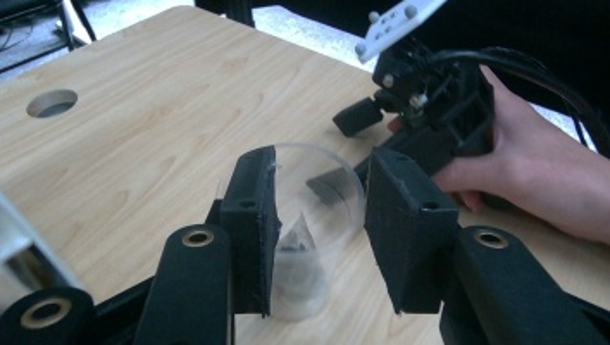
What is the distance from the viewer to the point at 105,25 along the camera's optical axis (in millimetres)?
1722

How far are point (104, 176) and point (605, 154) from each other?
36.9cm

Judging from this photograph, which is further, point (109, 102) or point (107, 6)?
point (107, 6)

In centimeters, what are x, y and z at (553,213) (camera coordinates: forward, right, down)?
(22.6, 14.6, 2.4)

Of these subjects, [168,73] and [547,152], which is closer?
[547,152]

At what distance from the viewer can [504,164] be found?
0.732 ft

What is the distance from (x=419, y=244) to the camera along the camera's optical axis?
8.0 cm

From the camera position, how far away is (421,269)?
8.2cm

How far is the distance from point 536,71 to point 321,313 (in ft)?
0.608

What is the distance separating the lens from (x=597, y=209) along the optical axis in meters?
0.219

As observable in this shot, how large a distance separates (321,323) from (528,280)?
0.600 ft

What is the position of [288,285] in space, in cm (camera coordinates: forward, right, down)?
(19.2, -0.9, 5.8)

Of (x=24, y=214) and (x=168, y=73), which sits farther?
(x=168, y=73)

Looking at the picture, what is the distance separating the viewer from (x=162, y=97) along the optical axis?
0.378m

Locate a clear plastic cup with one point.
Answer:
[314,197]

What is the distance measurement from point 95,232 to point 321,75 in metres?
0.269

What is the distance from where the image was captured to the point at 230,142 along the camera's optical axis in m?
0.334

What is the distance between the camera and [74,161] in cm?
31.7
